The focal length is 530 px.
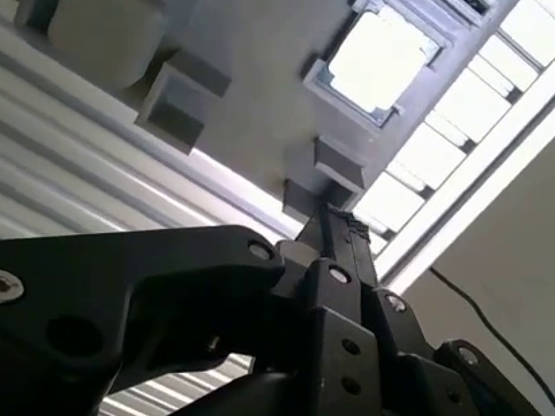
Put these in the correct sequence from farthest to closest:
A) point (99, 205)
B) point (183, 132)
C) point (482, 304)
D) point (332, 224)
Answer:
point (482, 304), point (99, 205), point (183, 132), point (332, 224)

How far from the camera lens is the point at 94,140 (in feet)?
1.13

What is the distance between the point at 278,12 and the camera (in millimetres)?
298

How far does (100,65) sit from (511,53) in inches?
9.24

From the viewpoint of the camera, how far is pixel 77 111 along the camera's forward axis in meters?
0.34

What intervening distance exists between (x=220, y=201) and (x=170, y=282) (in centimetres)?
26.8

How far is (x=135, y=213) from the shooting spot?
1.201ft

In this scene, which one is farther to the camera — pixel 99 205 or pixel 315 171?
pixel 99 205

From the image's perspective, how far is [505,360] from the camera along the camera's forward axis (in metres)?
1.44

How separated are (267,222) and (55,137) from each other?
142 millimetres

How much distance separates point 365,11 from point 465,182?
0.13 m

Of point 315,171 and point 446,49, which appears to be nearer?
point 446,49

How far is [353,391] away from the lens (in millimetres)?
81

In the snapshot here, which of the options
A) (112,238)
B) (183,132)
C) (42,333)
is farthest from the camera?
(183,132)

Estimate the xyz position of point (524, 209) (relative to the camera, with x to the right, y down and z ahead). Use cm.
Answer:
(58.5, 0.2, 122.2)

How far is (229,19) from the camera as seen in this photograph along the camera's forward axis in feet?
0.99

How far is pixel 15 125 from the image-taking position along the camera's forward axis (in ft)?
1.12

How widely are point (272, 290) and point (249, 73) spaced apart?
22.2 centimetres

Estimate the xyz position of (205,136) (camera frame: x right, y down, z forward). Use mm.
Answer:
(-43, -43, 333)

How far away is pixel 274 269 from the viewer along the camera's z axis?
110mm

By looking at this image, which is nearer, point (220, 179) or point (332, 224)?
point (332, 224)

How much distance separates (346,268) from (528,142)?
250 millimetres

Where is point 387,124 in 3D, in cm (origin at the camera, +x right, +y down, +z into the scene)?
(6.4, -4.8, 31.2)
